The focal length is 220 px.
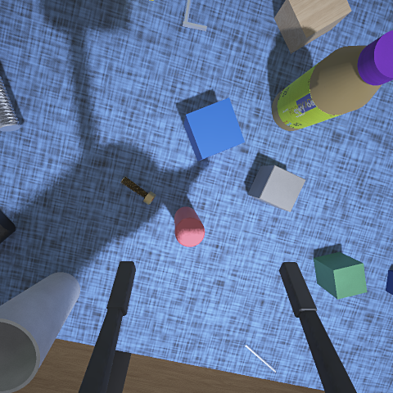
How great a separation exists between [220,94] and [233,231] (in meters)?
0.171

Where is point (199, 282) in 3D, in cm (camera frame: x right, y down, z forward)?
(0.4, 11.3, 28.8)

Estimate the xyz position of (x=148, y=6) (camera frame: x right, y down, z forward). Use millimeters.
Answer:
(-56, -216, 247)

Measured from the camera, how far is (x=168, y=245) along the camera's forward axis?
27.8 centimetres

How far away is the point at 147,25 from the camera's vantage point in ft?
0.816

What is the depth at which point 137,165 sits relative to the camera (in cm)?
26.3

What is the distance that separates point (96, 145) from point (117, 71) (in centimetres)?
8.8

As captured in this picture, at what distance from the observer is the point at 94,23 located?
0.794ft

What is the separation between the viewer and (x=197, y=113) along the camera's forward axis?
0.219 m

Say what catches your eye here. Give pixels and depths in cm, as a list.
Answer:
- cube [213, 129]: 22.3 cm
- cup [7, 346]: 20.2 cm
- bolt [138, 190]: 25.6 cm
- bottle [344, 81]: 17.4 cm
- cylinder [188, 227]: 20.7 cm

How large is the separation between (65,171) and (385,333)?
1.603ft

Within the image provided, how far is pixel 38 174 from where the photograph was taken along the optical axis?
0.251 metres

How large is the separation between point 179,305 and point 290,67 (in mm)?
330

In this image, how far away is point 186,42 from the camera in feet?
0.837

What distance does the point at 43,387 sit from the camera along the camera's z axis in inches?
44.28
